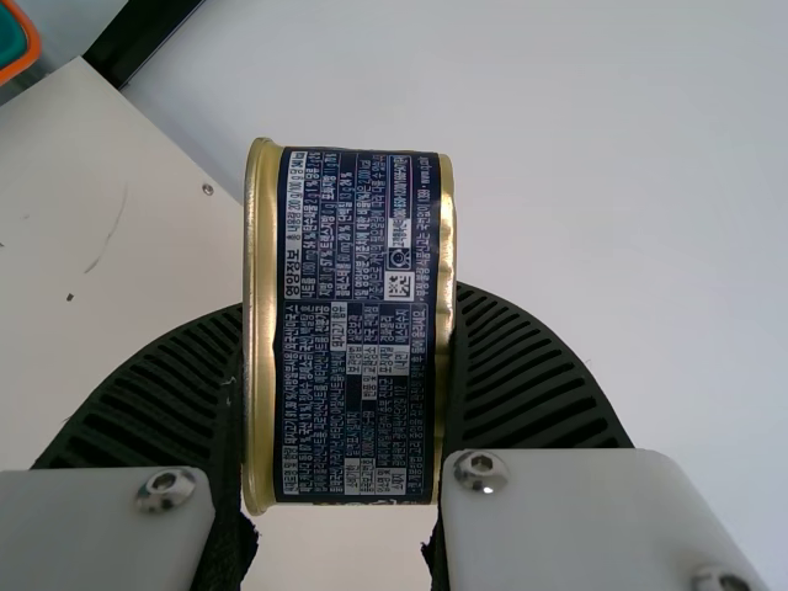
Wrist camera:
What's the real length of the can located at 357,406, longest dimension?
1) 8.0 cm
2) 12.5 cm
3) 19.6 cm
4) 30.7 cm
1
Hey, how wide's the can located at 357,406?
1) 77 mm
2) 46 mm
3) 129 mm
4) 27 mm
2
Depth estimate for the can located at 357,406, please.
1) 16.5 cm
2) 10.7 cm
2
